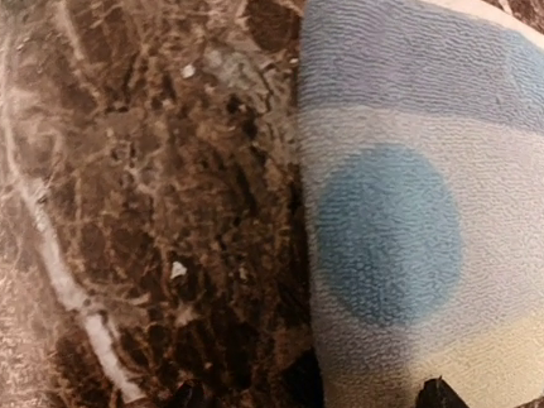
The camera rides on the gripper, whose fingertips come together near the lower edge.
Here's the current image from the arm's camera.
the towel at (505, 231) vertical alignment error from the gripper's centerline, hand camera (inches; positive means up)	+0.8
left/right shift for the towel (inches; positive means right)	+2.3
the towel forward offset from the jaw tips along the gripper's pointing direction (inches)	1.6
